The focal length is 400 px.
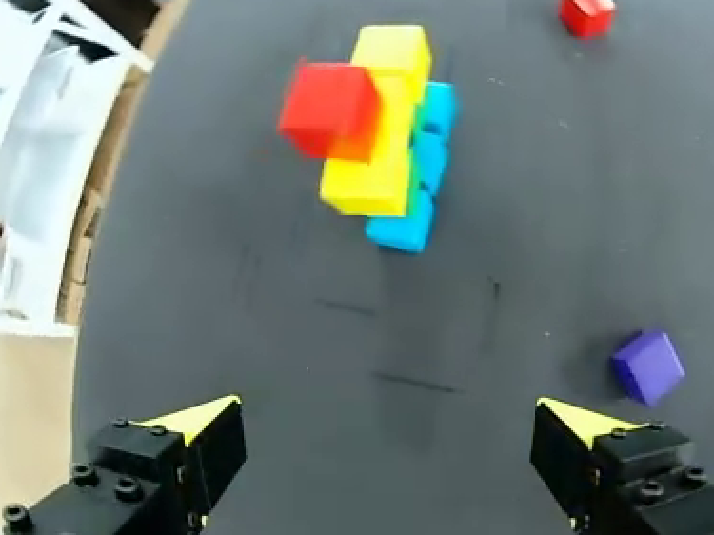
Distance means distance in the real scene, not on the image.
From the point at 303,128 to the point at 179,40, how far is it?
312 millimetres

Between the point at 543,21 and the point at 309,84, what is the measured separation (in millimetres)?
218

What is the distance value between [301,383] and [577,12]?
321 mm

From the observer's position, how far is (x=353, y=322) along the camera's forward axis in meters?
0.247

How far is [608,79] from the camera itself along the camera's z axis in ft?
0.726

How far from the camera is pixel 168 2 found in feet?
4.647

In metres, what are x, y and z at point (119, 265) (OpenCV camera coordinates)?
(-0.211, -0.001, 0.310)

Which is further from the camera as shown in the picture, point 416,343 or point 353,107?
point 416,343

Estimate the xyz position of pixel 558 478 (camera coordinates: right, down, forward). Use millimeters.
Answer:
(49, 53, 80)

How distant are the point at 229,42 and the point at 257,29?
0.098 ft

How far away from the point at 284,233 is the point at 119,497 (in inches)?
8.79

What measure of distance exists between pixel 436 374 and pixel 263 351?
11.4cm

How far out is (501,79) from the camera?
243 millimetres

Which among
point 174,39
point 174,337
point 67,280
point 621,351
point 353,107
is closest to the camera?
point 353,107

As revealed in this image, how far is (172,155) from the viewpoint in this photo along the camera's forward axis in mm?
310

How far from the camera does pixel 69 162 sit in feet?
3.918

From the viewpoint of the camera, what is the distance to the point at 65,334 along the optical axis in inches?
48.08

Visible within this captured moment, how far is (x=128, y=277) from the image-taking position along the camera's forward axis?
0.304 m

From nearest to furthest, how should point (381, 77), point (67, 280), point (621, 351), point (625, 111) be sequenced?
point (381, 77)
point (621, 351)
point (625, 111)
point (67, 280)

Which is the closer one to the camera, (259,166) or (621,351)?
(621,351)

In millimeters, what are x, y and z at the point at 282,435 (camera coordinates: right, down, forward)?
(-51, 111, 248)

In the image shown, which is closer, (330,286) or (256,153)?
(330,286)

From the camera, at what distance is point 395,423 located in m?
0.230
